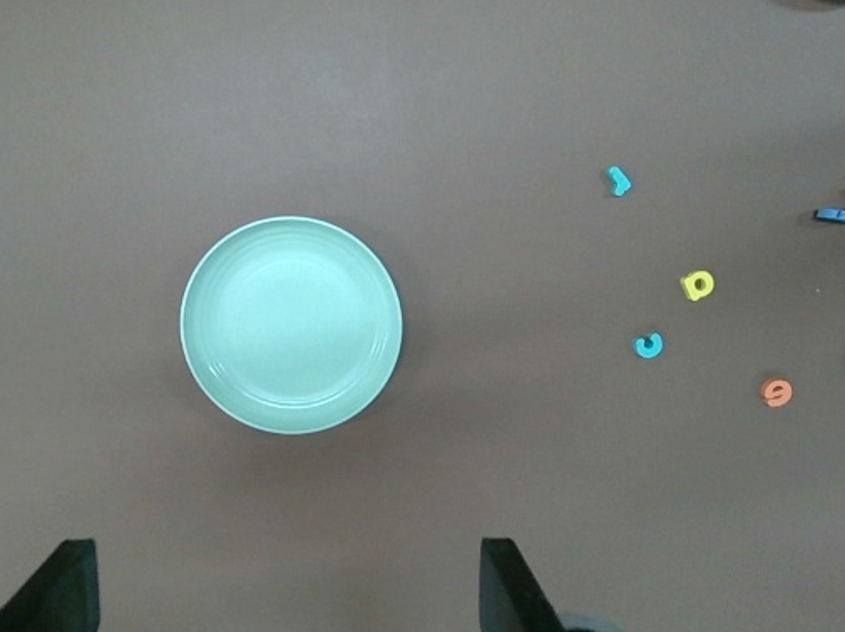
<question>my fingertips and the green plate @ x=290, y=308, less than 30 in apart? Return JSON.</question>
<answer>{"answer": true}</answer>
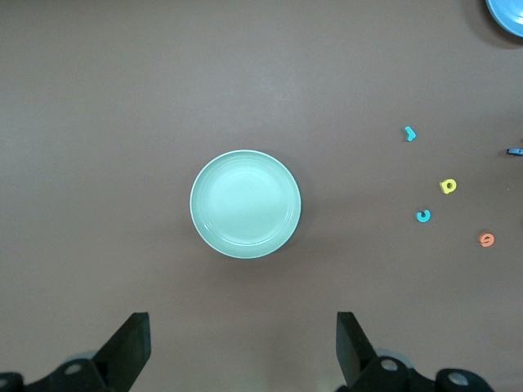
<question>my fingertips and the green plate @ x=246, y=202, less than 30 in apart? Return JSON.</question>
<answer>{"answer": true}</answer>
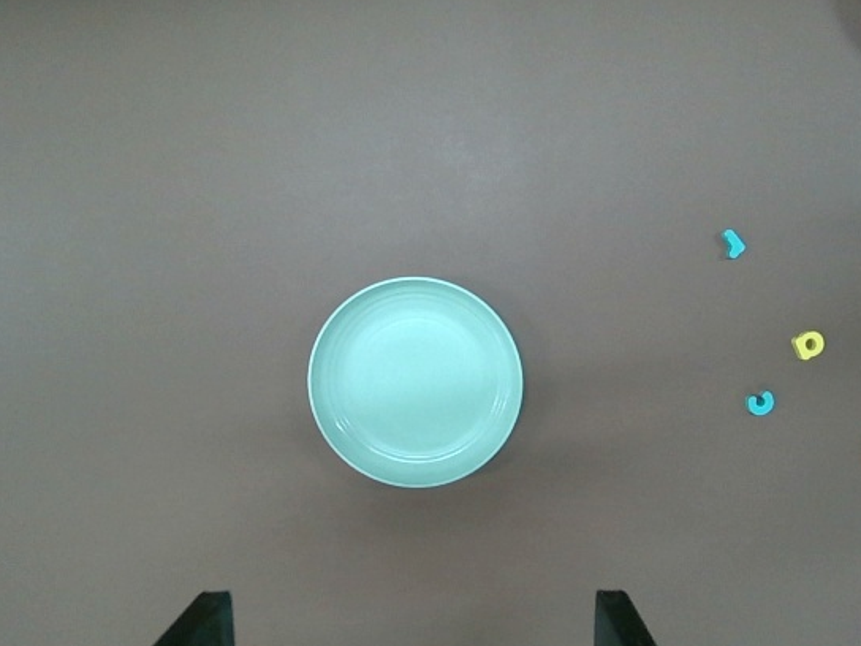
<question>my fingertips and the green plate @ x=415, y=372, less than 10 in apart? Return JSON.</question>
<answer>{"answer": false}</answer>
